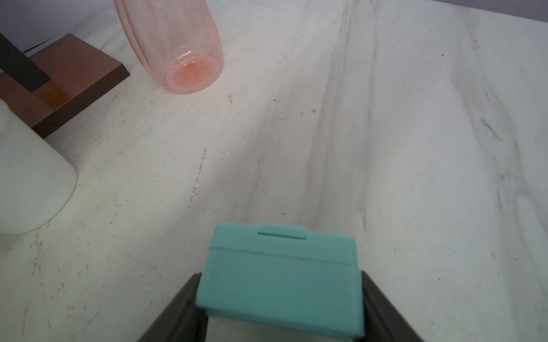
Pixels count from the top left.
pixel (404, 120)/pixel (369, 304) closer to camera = Pixel (369, 304)
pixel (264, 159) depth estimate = 19 centimeters
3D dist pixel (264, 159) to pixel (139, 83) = 20 centimeters
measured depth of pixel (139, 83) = 27 centimeters
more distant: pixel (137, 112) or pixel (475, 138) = Pixel (137, 112)
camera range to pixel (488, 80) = 21 centimeters
